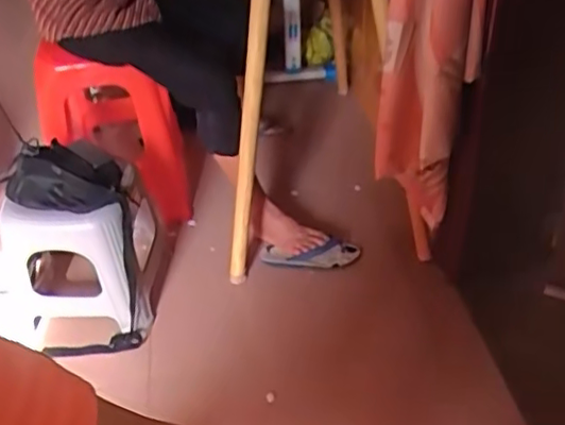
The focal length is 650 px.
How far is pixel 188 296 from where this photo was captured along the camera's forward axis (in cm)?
173.9

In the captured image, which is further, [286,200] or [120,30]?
[286,200]

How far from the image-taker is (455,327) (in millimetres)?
1515

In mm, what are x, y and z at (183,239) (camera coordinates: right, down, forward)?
(-269, 73, 1767)

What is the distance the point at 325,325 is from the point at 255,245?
26.0cm

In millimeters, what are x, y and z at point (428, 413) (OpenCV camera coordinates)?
(337, 465, 1527)

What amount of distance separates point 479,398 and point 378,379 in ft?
0.76

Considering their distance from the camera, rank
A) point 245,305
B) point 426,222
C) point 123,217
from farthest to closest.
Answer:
point 245,305, point 426,222, point 123,217

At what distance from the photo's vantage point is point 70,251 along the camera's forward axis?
130.9 cm

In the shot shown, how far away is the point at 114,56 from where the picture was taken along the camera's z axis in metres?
1.39

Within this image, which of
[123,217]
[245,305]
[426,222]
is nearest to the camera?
[123,217]

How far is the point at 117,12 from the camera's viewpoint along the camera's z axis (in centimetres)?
136.8

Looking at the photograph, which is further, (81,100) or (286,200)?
(286,200)

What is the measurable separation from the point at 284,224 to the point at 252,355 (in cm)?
34.6

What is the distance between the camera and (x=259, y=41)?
1301mm

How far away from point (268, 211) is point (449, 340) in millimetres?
524

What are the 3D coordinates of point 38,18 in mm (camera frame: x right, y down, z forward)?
(-534, -424, 1410)

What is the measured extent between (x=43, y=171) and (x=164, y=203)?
1.449 feet

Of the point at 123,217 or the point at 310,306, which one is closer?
the point at 123,217

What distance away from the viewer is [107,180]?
1290mm

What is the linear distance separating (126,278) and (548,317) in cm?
91.5

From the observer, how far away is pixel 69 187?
1.24 m

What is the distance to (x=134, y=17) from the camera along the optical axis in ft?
4.56
